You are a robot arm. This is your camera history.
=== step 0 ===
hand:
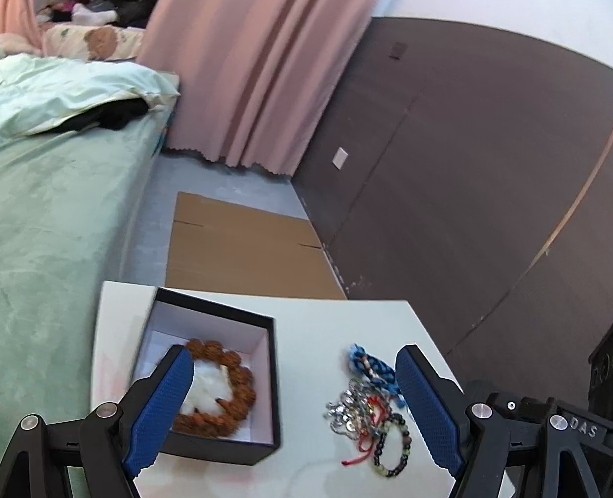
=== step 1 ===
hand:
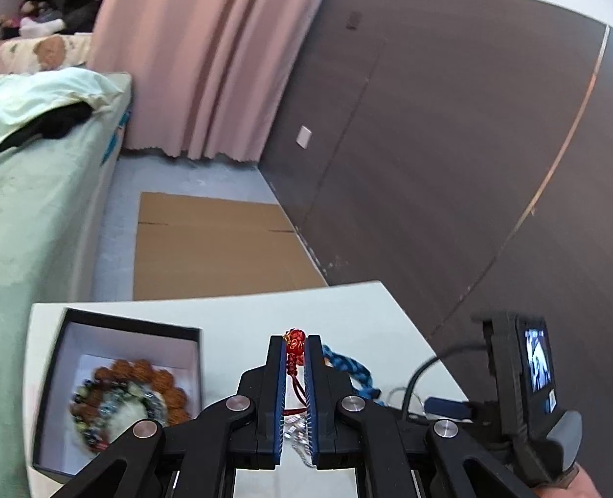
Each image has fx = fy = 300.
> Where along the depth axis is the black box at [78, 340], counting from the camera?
around 17.3 cm
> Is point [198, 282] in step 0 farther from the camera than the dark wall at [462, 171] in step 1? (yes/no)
yes
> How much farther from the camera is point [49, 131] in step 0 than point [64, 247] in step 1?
6.6 cm
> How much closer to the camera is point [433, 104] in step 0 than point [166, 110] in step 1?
33.7 cm
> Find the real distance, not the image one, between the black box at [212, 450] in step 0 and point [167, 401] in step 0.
around 11.5 cm
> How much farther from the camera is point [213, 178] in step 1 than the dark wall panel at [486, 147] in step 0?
76.2 cm
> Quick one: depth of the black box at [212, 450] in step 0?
around 16.0 cm
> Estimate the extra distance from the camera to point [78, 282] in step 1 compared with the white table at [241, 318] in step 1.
around 13.8 cm
